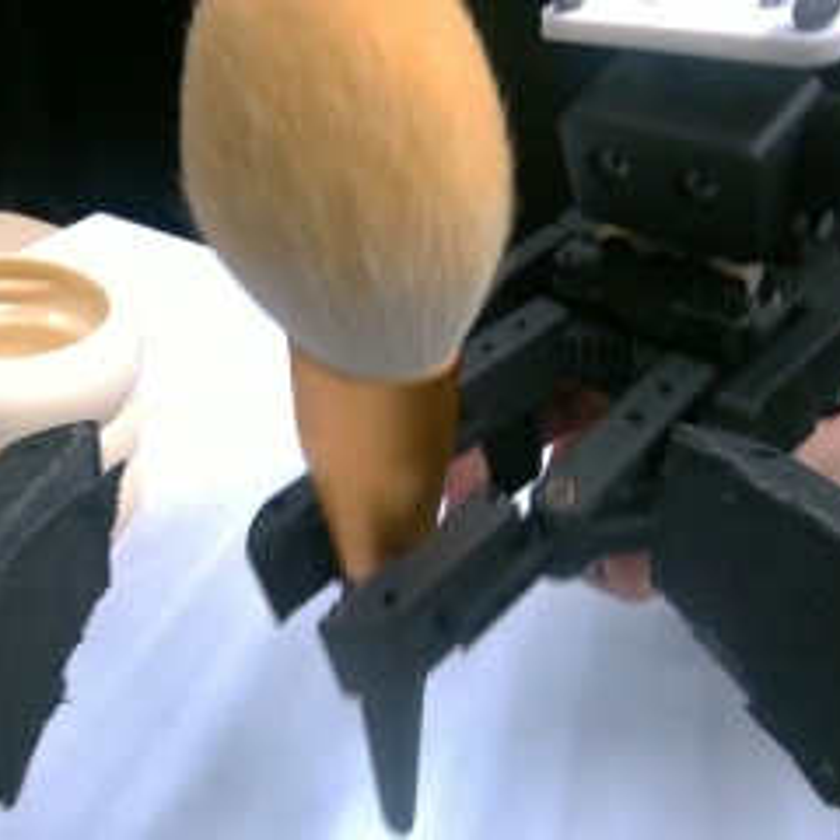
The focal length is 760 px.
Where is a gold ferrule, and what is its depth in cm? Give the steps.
Location: (372, 425)
Endpoints: (309, 462), (446, 462)
Span in the image = 446 - 309 = 137 px
Actual span ~ 2.2 cm
Distance = focal length * actual span / span in the image = 760 * 2.2 / 137 = 12.2 cm
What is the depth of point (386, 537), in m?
0.13
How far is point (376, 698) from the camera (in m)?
0.13
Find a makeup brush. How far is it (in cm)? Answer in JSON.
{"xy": [383, 267], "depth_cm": 9.2}
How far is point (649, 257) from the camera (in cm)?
17.3
